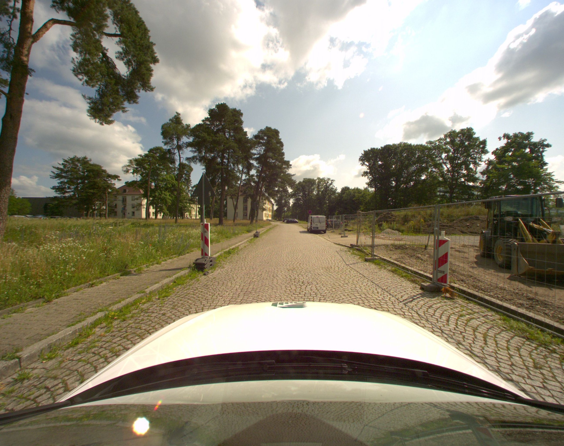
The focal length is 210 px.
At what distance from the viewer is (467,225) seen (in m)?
21.0

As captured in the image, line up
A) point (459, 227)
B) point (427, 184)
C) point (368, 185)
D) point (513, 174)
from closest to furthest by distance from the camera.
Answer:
point (459, 227)
point (513, 174)
point (427, 184)
point (368, 185)

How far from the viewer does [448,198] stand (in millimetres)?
59815

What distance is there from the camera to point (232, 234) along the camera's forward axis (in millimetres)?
16716

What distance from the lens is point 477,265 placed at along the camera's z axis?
7.21 m

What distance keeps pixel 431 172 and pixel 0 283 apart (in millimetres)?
73104

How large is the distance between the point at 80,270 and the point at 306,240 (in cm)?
1220

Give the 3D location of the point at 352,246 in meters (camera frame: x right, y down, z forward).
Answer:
(3.73, 1.37, 11.84)

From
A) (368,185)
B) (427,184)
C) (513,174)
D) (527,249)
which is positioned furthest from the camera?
(368,185)

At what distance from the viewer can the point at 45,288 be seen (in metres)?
3.82

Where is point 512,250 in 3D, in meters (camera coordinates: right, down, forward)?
(6.69, 0.83, 6.23)

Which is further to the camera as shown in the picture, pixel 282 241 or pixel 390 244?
pixel 282 241

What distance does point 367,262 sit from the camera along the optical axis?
7.83 meters

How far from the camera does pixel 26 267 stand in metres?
4.06

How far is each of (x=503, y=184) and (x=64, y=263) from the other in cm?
6453

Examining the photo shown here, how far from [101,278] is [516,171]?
64541 millimetres

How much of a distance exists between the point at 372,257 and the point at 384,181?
7179cm

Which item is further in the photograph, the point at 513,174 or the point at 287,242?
the point at 513,174

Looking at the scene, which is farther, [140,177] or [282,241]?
[140,177]

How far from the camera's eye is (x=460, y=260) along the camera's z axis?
26.0 feet

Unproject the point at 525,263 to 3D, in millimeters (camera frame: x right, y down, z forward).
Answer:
(6410, 1111, 5639)

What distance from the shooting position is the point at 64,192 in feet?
211

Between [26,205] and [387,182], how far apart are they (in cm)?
12750
